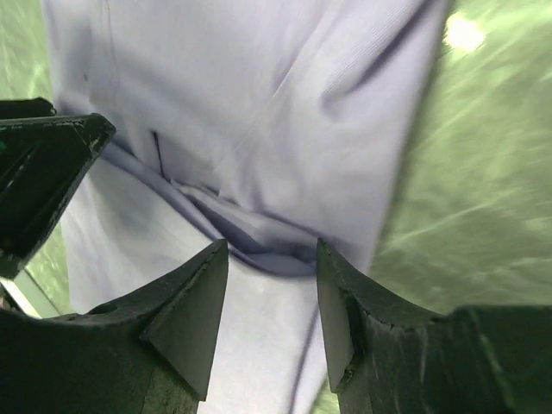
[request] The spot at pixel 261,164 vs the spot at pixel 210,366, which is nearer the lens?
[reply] The closer one is the spot at pixel 210,366.
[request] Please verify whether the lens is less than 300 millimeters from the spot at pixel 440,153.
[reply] yep
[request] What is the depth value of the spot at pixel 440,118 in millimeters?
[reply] It's roughly 118 millimeters from the lens.
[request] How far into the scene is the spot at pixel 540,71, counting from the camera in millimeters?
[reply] It's 99 millimeters away.
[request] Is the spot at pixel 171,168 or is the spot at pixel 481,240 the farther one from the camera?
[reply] The spot at pixel 171,168, I'd say.
